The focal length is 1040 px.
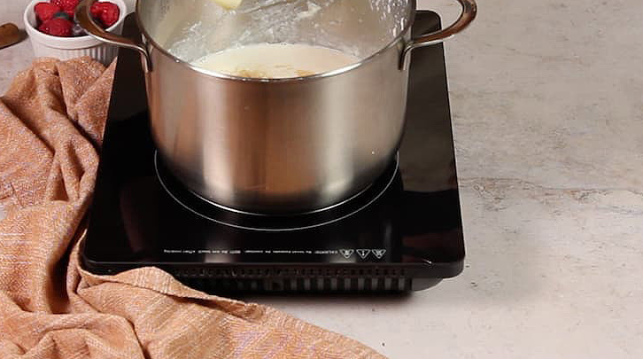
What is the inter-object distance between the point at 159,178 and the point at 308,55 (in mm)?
236

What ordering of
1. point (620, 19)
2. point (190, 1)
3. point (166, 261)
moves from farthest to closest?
1. point (620, 19)
2. point (190, 1)
3. point (166, 261)

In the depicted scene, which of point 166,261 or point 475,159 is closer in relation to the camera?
point 166,261

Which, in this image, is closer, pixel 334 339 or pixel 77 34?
pixel 334 339

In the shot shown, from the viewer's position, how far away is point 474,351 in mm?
919

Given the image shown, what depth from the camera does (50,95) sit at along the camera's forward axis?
44.8 inches

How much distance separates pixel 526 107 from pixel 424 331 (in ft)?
1.21

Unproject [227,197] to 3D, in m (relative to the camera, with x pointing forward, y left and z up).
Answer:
(0.94, 0.09, -0.02)

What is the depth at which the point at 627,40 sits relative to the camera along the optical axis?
4.28 feet

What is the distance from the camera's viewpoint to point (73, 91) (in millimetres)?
1142

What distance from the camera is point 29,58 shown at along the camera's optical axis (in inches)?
50.0

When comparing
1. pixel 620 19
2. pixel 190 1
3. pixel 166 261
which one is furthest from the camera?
pixel 620 19

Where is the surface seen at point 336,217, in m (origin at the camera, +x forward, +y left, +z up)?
(0.95, -0.01, -0.03)

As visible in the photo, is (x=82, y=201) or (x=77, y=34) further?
(x=77, y=34)

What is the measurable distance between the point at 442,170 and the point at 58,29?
0.49m

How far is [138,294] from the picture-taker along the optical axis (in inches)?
35.2

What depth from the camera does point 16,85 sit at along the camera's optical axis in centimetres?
117

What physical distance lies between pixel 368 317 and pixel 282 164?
0.16 metres

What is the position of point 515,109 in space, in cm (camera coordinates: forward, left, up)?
(119, -22, 8)

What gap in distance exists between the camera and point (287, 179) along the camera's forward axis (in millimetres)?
914

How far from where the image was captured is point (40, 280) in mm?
929

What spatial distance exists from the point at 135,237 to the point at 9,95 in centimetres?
33

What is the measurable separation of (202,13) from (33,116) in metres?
0.22
